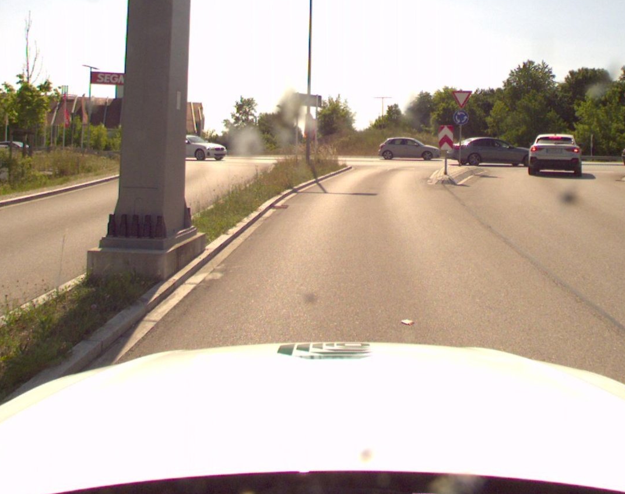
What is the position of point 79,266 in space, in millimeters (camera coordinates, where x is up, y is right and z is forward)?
(-185, -2639, 6589)

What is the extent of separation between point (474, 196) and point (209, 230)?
7557mm

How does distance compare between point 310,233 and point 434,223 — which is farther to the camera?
point 434,223

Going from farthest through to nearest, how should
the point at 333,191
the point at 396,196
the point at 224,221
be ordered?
the point at 333,191 → the point at 396,196 → the point at 224,221

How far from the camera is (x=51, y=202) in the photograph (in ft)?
40.1

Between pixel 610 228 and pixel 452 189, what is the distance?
642 cm

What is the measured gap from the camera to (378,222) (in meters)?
9.48

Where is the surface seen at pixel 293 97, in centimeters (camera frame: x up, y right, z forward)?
(607, -80, 2271)

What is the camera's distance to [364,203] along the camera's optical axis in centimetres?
1193

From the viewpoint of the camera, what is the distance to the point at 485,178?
1888cm

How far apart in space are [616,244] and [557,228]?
53.9 inches

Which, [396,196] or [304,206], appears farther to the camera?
[396,196]

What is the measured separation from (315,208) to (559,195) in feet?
20.7

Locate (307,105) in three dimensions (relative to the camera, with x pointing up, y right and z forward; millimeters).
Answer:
(5509, -212, 21816)

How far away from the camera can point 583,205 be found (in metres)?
11.7

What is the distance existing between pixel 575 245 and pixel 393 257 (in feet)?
8.47

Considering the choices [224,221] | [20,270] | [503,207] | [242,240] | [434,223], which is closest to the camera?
[20,270]

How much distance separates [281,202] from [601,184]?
1000 cm

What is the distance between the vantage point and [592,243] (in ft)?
25.2

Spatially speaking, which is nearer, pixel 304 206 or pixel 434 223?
pixel 434 223

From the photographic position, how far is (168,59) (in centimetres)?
586

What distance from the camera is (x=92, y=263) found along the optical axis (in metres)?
6.64

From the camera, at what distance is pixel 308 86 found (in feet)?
71.0
